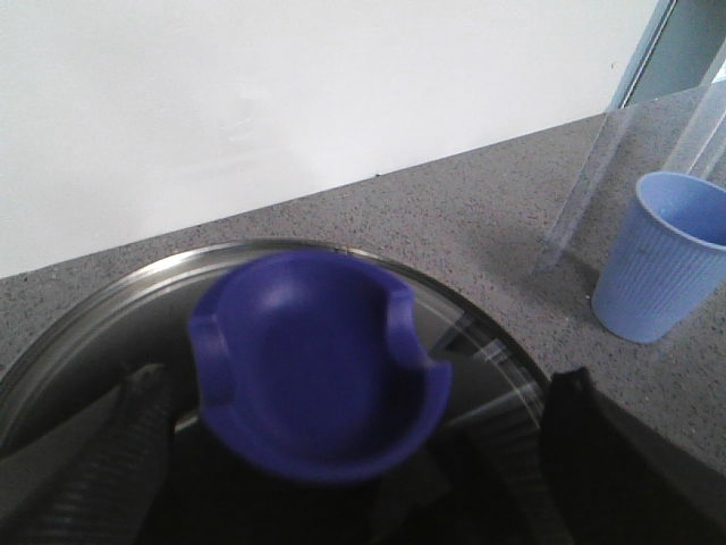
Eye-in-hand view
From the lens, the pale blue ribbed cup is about 356 mm away.
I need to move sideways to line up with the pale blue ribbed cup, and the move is 194 mm to the right.
